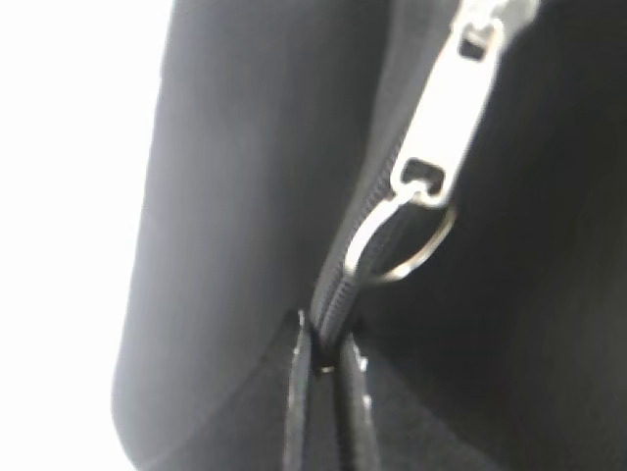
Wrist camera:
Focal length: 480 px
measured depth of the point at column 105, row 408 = 18 centimetres
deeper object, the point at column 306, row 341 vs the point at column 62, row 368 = the point at column 62, row 368
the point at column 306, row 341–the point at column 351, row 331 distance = 1 centimetre
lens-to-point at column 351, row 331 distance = 10 centimetres
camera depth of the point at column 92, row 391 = 18 centimetres
